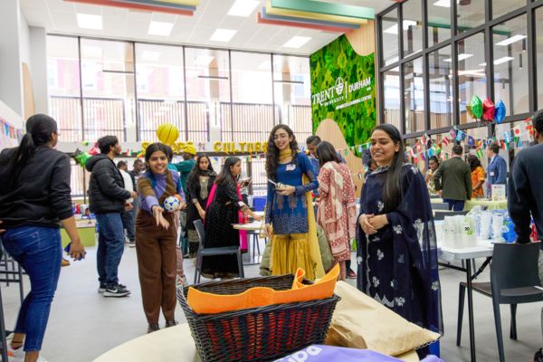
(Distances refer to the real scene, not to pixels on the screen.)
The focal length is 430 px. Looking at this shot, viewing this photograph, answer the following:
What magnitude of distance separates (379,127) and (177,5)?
7074 mm

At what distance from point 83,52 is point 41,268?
1048cm

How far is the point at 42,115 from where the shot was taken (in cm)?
262

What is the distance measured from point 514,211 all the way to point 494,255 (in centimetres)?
30

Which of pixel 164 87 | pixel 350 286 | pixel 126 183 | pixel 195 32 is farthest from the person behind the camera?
pixel 164 87

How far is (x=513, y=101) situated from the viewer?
23.6 feet

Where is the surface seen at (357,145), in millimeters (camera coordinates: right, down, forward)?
(2150, -889, 10664)

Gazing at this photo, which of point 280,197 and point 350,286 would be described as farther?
point 280,197

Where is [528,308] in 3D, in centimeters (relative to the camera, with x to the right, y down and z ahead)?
(212, 105, 355)

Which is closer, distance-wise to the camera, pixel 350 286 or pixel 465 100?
pixel 350 286

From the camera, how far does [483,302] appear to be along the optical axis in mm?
3727

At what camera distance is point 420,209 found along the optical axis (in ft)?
6.86

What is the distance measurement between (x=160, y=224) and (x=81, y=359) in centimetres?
100

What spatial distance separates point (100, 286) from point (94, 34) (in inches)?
329

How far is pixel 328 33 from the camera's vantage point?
1132 centimetres

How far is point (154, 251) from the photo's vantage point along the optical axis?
3.09 meters

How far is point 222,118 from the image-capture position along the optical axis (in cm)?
1340

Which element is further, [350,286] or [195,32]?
[195,32]

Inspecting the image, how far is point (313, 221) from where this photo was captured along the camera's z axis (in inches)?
135

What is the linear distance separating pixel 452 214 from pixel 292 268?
1665 millimetres

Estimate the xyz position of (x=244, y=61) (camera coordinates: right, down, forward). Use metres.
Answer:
(-0.81, -3.64, 13.00)

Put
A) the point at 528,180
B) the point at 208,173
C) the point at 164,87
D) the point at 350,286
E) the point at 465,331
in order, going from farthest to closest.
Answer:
the point at 164,87 → the point at 208,173 → the point at 465,331 → the point at 528,180 → the point at 350,286

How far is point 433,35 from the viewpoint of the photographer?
8852mm
